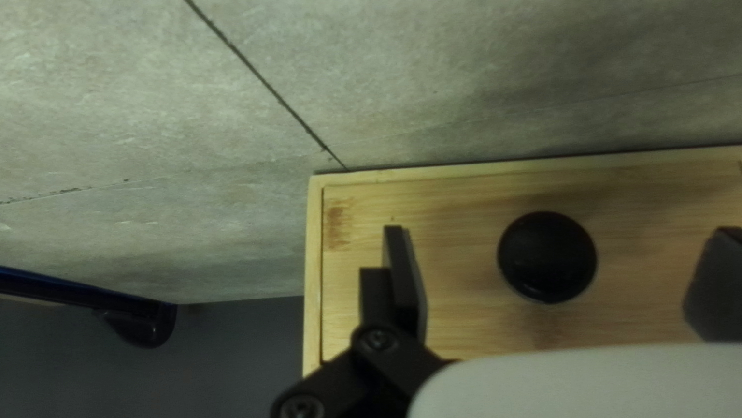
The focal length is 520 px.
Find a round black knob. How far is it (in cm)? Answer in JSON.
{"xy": [547, 257], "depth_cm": 17.1}
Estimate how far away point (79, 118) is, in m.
0.177
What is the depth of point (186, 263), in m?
0.387
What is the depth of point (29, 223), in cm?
29.0
